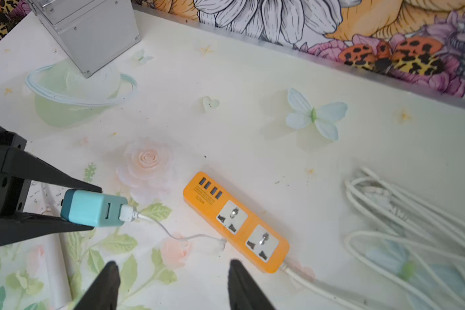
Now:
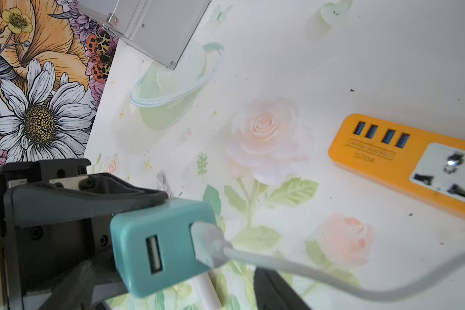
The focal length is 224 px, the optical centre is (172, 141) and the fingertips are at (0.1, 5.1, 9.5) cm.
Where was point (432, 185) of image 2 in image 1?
[223, 223]
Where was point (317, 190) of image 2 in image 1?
[169, 215]
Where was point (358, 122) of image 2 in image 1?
[202, 177]
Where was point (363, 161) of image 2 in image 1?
[199, 202]
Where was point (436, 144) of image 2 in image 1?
[230, 201]
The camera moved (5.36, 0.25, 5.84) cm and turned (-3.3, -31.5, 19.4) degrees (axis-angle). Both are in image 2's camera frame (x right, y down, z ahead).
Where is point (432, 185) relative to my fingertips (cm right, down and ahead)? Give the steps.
Same point in image 1: (223, 223)
Lens distortion: small, but non-square pixels can throw off triangulation
Depth by eye ≈ 17.8 cm
Right of the camera ≈ 20.7 cm
Down from the camera ≈ 3.2 cm
From the fingertips = (right, down, depth) − fingertips = (20.7, 3.2, 17.8) − (0.1, 5.1, 9.5) = (20.6, -1.9, 8.3) cm
Would the fingertips close on that exact spot? no
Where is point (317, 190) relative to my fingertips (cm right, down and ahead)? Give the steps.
Same point in image 1: (169, 215)
Lens distortion: small, but non-square pixels can throw off triangulation
Depth by eye ≈ 25.6 cm
Right of the camera ≈ 16.5 cm
Down from the camera ≈ 5.2 cm
From the fingertips = (right, down, depth) − fingertips = (16.5, 5.2, 25.6) − (0.1, 5.1, 9.5) = (16.4, 0.1, 16.1) cm
Would the fingertips close on that exact spot? no
